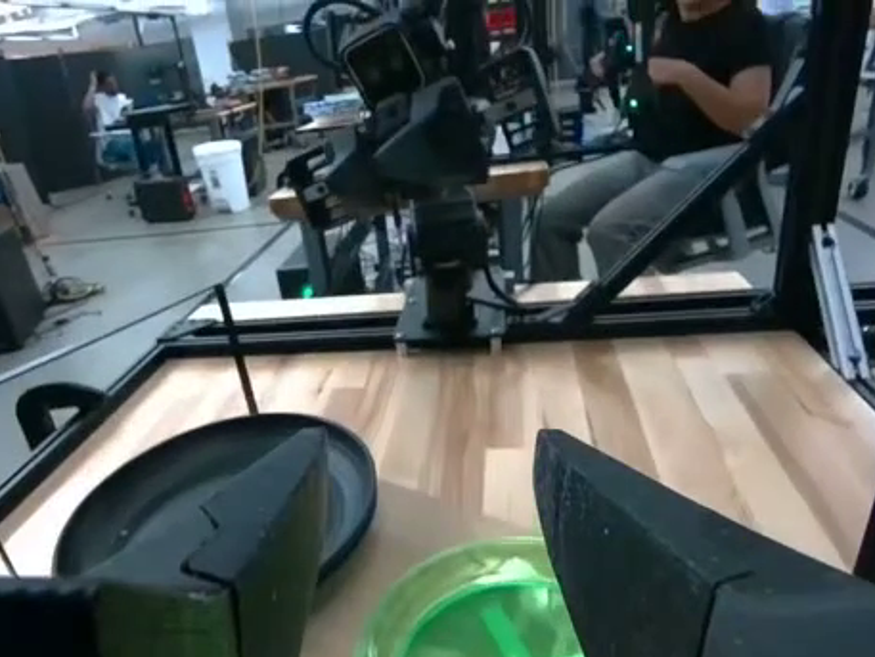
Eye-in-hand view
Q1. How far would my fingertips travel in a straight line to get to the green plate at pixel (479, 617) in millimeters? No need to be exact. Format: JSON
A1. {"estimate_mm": 254}

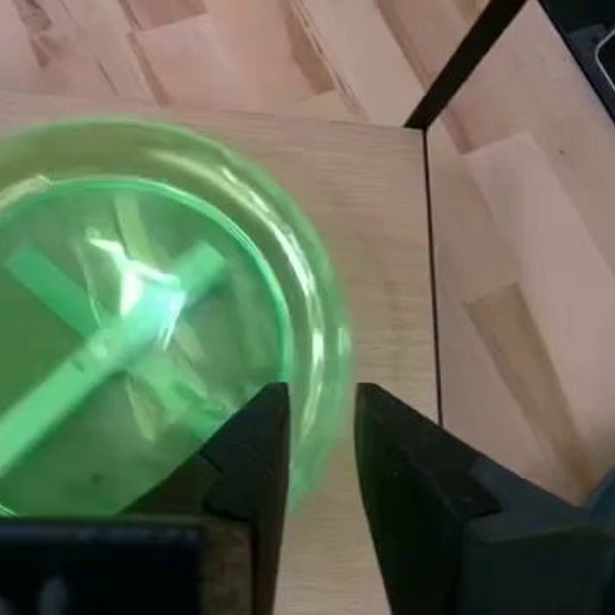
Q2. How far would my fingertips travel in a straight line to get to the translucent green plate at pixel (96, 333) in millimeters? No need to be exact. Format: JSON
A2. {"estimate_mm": 114}

